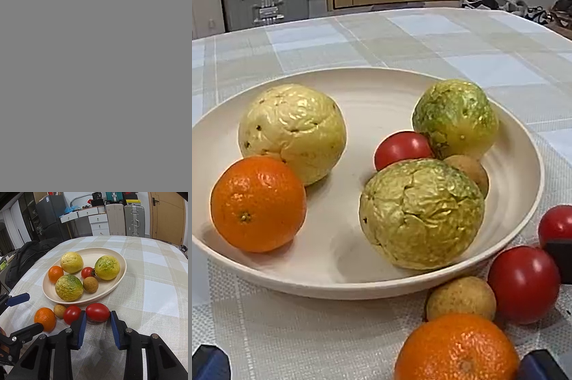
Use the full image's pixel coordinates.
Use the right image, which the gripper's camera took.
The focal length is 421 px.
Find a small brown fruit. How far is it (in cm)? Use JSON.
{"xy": [461, 299], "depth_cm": 14.1}
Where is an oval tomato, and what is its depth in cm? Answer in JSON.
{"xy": [565, 224], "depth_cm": 16.4}
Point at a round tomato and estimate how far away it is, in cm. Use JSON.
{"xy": [524, 284], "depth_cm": 14.5}
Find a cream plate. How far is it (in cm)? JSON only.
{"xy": [526, 212], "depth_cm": 17.3}
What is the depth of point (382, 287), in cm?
14.1
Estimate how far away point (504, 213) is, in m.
0.20
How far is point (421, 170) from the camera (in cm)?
15.3
